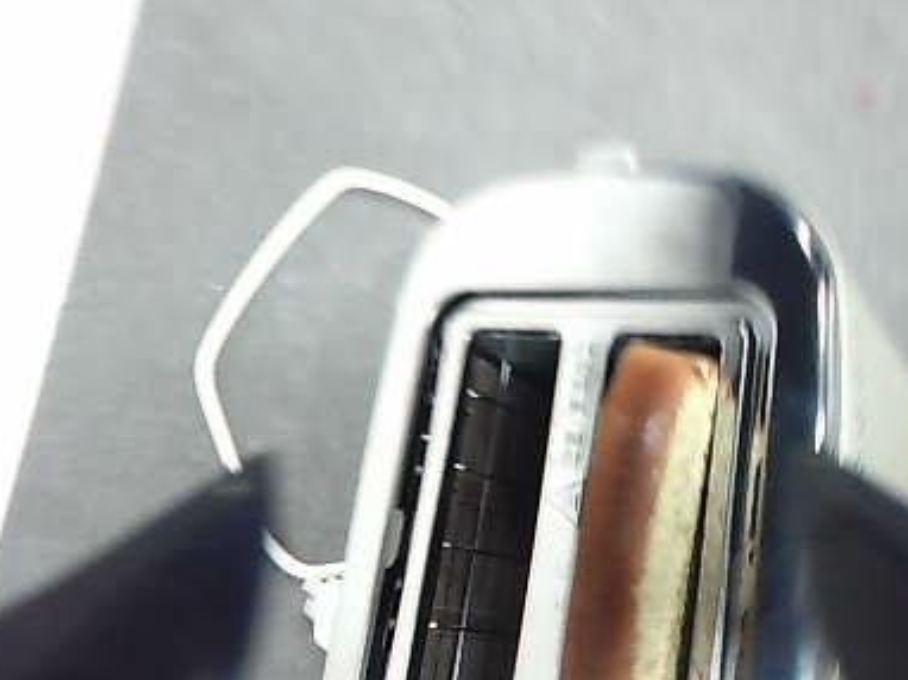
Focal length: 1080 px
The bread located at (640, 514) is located 0.148 m from the end effector's fingertips.
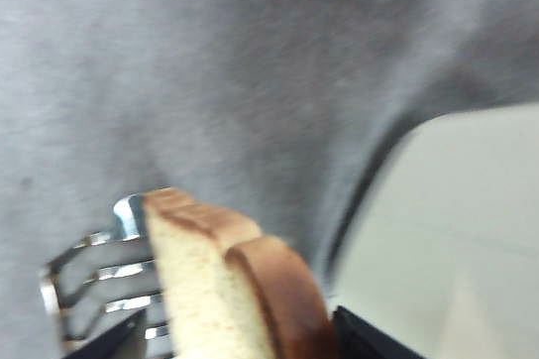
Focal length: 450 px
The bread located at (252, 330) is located 0.017 m from the end effector's fingertips.
